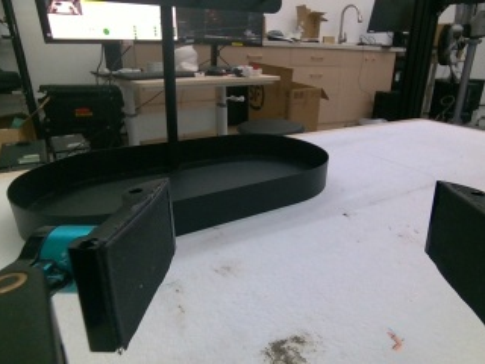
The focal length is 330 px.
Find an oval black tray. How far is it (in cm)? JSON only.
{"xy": [240, 176], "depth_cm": 37.5}
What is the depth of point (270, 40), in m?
2.700
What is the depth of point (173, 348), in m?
0.160
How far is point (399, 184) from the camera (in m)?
0.369
